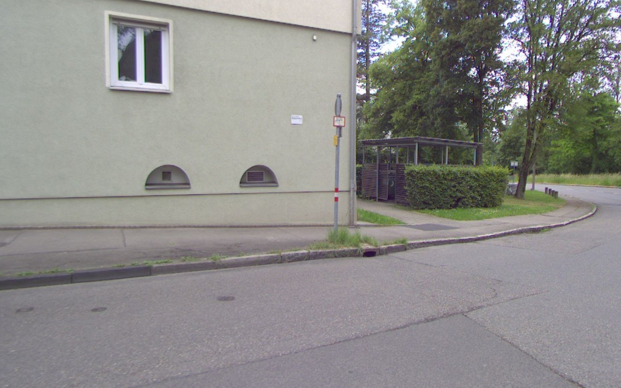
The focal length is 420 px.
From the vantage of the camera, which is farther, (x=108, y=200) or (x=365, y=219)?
(x=365, y=219)

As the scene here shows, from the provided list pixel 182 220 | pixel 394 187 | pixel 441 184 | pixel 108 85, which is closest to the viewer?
pixel 108 85

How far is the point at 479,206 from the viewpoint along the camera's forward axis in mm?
16307

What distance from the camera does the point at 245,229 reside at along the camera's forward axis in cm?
930

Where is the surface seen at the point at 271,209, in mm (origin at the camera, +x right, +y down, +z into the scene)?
(-930, 364, 10252)

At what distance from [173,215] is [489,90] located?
990 inches

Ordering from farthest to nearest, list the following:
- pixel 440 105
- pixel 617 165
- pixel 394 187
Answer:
pixel 617 165 → pixel 440 105 → pixel 394 187

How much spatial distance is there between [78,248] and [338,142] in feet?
20.4

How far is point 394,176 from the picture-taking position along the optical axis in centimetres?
1846

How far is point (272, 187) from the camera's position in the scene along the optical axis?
400 inches

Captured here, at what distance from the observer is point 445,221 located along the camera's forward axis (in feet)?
39.9

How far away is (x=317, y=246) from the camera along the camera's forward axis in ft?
26.3

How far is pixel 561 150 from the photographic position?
57.1 meters

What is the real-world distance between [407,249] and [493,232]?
3.83 m

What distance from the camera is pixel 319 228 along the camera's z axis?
9.79 m

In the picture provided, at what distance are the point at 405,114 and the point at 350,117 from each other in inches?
857

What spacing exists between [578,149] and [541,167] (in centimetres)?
671

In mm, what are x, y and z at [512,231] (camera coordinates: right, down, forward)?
(5567, 994, 11211)

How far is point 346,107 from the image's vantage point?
10756 mm

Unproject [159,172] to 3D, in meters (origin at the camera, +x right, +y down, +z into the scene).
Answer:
(-3.34, -0.46, 9.53)

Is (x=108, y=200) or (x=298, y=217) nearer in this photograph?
(x=108, y=200)

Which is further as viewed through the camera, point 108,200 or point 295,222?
point 295,222

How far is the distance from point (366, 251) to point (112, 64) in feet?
21.3
